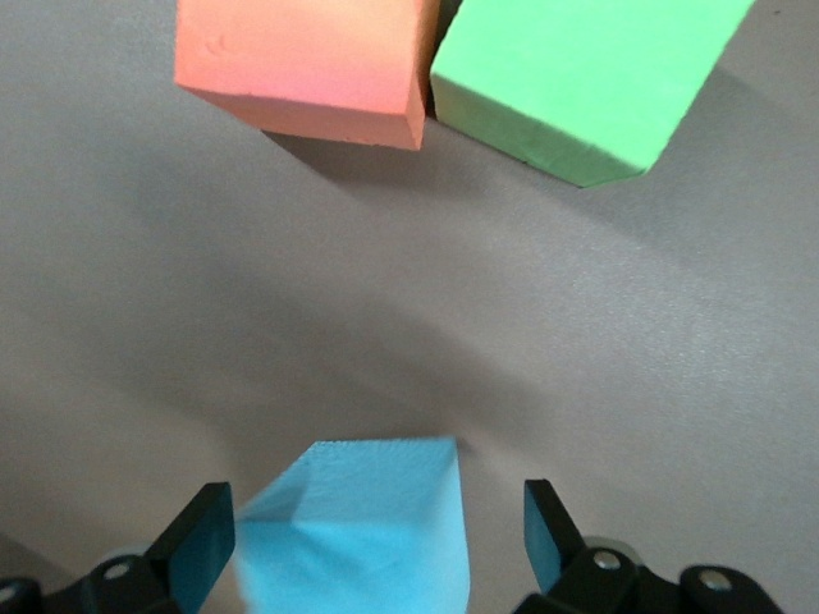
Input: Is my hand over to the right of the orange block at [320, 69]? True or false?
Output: true
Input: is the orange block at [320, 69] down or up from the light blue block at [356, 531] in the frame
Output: up
